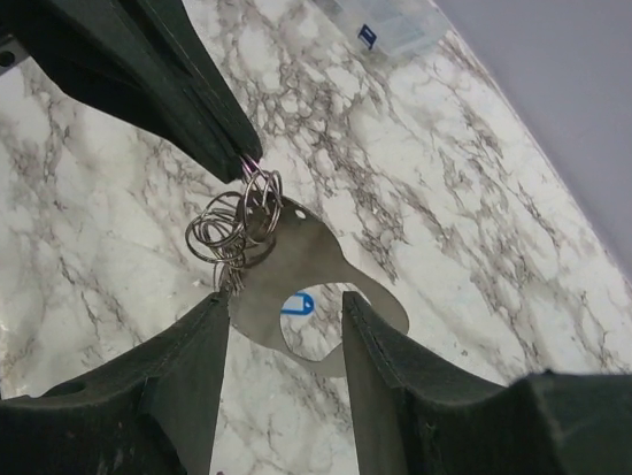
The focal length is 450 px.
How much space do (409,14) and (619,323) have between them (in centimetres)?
50.6

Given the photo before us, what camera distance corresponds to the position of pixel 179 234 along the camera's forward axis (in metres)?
0.450

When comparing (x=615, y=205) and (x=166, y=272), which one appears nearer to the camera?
(x=166, y=272)

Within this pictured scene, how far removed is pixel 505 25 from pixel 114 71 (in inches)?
27.71

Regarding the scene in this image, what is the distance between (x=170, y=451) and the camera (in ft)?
0.270

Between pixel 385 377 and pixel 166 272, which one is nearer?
pixel 385 377

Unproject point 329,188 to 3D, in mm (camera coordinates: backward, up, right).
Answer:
(-528, 57, 15)

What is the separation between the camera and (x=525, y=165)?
25.43 inches

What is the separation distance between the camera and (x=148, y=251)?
43.3 centimetres

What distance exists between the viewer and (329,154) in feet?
1.804

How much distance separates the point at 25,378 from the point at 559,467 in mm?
425

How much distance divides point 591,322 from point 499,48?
42.5 cm

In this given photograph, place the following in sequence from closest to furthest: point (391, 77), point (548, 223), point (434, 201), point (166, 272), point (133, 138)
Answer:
point (166, 272)
point (133, 138)
point (434, 201)
point (548, 223)
point (391, 77)

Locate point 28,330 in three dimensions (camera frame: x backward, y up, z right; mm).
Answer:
(-372, -79, -246)

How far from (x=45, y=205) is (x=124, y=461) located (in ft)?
1.428

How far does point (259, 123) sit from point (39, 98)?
9.44 inches

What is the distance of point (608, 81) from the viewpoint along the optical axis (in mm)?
578

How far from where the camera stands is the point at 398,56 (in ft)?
2.068

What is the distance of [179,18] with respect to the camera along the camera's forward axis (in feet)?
0.416

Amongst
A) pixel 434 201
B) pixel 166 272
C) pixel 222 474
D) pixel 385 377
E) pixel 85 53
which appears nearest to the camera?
pixel 385 377

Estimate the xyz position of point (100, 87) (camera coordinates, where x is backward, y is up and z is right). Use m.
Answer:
(-0.153, 0.052, -0.075)

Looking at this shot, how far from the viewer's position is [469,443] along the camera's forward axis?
0.044 m

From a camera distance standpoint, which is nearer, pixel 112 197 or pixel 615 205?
pixel 112 197
